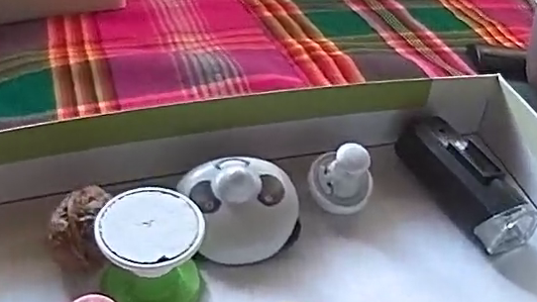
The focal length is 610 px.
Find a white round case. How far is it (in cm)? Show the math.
Pixel: (239, 208)
Opposite edges: (228, 157), (261, 261)
Span in the image = sqrt((261 - 228)^2 + (261 - 157)^2) = 109 px
Physical span ≈ 3.8 cm
Depth = focal length * physical span / span in the image = 610 * 3.8 / 109 = 21.3 cm
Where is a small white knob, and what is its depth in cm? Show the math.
Pixel: (343, 181)
Opposite edges: (307, 184), (372, 176)
Span in the image = sqrt((372 - 307)^2 + (184 - 176)^2) = 65 px
Physical span ≈ 2.5 cm
Depth = focal length * physical span / span in the image = 610 * 2.5 / 65 = 23.5 cm
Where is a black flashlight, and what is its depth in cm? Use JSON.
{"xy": [465, 198], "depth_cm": 23.4}
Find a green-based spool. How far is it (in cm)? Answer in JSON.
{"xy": [150, 252], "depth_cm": 17.7}
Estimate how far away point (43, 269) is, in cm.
20.7
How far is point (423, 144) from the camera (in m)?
0.249
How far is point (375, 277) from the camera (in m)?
0.220
